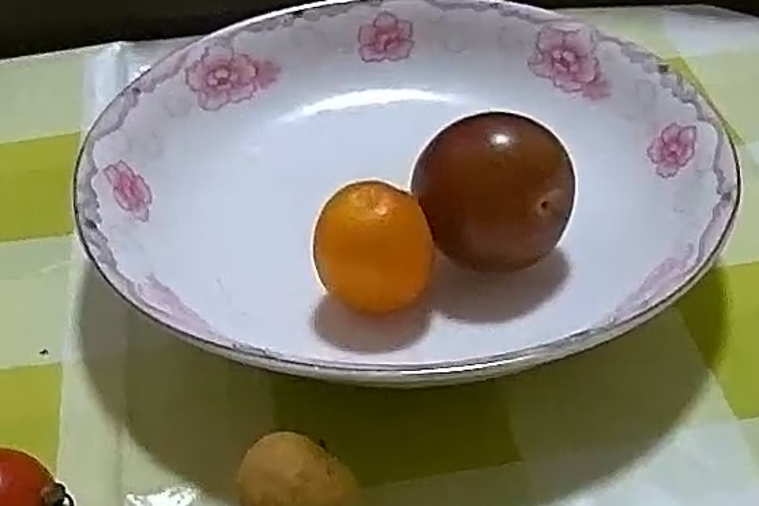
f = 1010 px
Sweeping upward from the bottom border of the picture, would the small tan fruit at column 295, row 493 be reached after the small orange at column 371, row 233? no
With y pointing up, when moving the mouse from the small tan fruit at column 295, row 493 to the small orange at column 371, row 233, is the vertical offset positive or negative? positive
